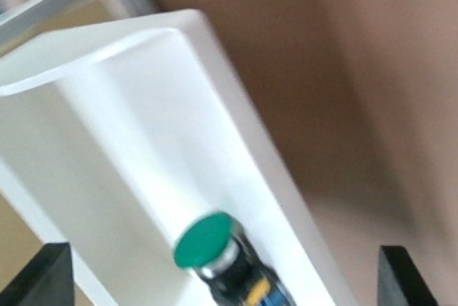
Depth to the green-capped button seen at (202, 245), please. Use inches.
12.0 inches
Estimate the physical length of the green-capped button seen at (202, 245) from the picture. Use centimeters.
4.1 centimeters
